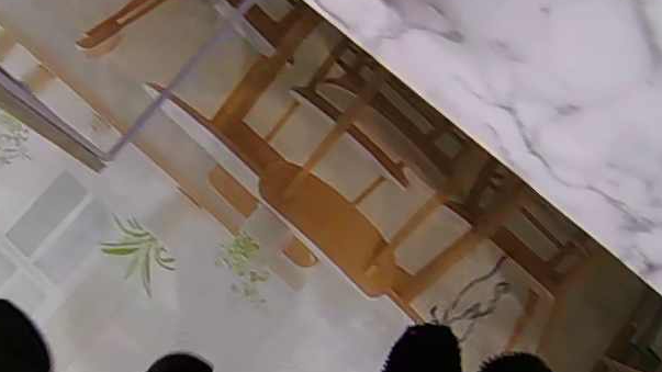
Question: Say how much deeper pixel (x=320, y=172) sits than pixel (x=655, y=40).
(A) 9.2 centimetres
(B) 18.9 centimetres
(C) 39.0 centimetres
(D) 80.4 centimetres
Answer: (C)

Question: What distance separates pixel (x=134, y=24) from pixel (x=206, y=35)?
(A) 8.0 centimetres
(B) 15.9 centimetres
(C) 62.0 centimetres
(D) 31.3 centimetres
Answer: (A)

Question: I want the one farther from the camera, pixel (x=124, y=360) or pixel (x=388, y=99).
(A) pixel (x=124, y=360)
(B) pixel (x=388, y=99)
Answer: (B)

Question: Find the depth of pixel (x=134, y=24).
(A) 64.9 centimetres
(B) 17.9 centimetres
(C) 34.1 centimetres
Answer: (A)

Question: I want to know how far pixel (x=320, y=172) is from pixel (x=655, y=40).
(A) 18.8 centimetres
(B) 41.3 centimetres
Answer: (B)

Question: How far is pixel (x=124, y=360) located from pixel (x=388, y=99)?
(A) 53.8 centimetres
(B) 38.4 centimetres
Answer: (B)

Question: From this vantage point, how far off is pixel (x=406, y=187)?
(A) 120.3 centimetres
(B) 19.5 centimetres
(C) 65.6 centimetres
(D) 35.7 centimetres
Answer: (C)

